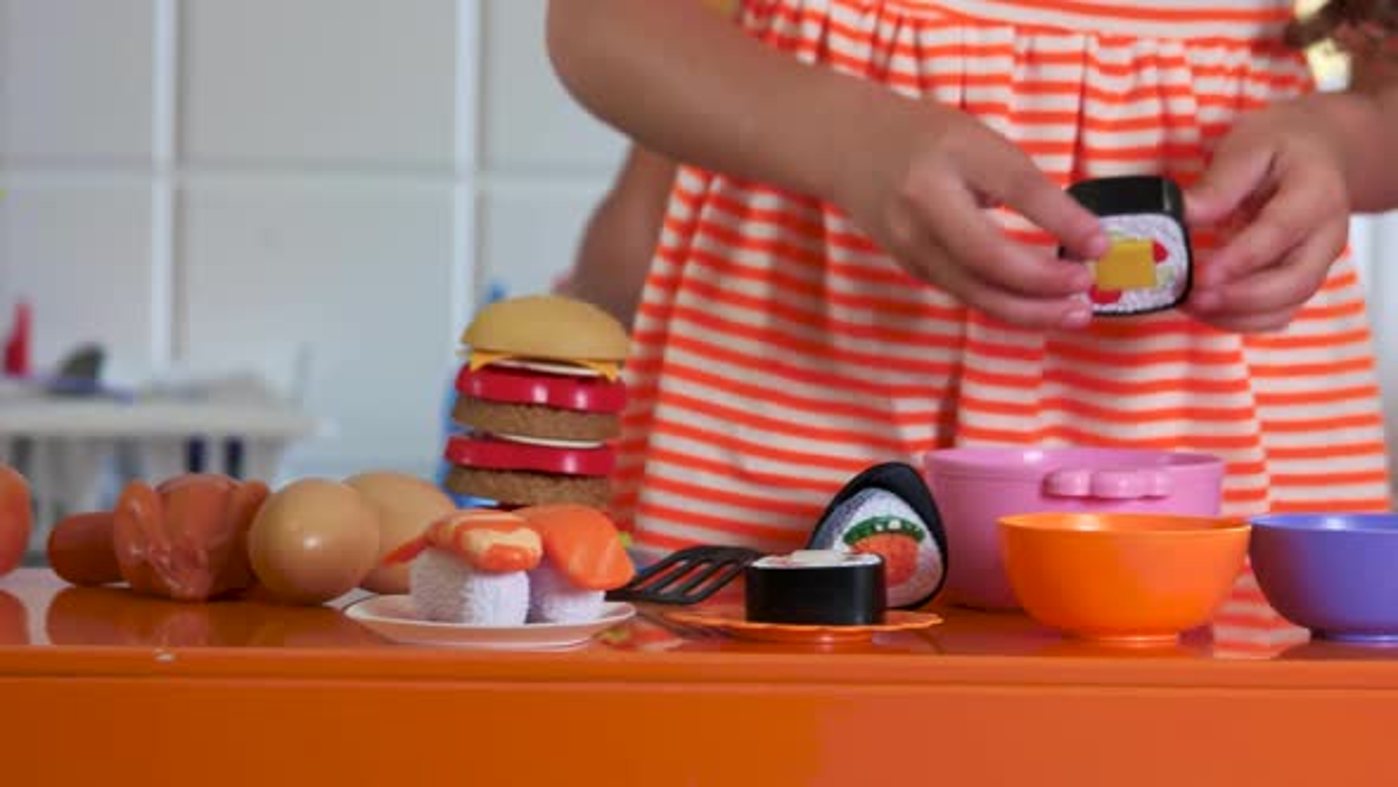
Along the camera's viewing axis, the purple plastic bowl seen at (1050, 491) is 1.28 m out.
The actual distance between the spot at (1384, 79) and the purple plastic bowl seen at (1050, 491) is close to 0.45 m.
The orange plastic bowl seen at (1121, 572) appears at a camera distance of 1.17 m.
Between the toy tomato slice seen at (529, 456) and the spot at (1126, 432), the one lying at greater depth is the spot at (1126, 432).
